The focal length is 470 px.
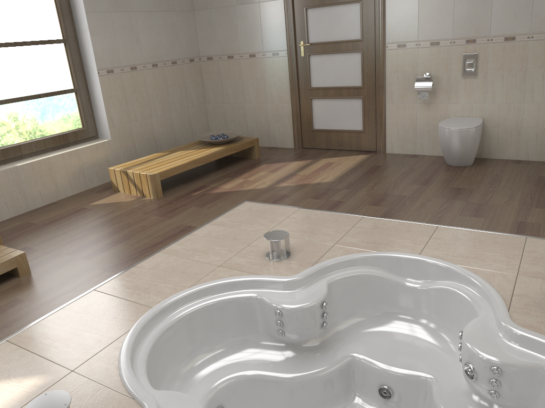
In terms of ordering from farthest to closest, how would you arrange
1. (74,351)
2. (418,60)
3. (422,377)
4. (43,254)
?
(418,60)
(43,254)
(422,377)
(74,351)

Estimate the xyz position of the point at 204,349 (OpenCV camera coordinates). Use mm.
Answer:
(-361, 778, 2514)

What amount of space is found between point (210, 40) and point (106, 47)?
1.37 metres

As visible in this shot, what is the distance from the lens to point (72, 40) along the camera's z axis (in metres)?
4.38

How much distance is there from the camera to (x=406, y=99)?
4538 mm

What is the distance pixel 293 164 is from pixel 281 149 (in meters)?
0.74

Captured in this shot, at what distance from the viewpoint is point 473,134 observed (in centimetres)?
391

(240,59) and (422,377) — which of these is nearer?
(422,377)

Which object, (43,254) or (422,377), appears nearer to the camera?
(422,377)

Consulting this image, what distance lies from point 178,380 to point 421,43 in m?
3.56

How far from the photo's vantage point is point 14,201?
3.91 meters

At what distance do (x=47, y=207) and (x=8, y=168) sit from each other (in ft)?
1.47

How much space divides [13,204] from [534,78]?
175 inches

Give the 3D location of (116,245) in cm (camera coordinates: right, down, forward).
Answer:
(-104, 28, 316)

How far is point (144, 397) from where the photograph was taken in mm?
1740

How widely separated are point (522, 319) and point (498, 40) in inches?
112

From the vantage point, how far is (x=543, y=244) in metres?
2.65

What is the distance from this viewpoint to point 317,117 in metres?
5.13

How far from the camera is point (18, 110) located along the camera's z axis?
13.3 feet

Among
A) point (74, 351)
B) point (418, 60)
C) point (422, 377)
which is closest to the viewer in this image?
point (74, 351)

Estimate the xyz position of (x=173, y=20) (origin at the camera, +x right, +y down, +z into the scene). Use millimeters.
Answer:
(-1096, -2030, 5211)

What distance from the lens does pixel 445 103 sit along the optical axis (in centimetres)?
437

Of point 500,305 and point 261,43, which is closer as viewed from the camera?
point 500,305
